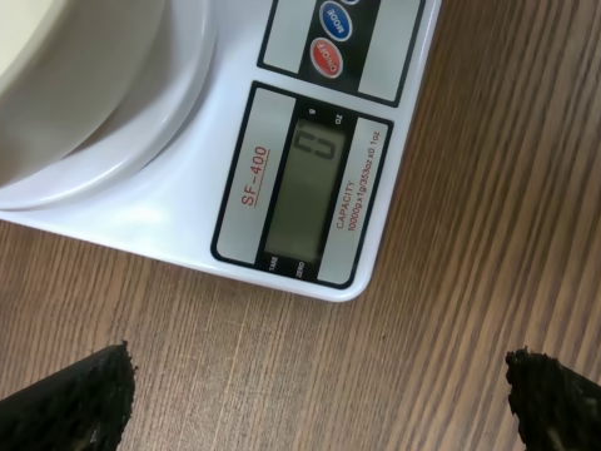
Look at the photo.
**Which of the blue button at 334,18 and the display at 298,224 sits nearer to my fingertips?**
display

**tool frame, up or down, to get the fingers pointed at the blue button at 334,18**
up

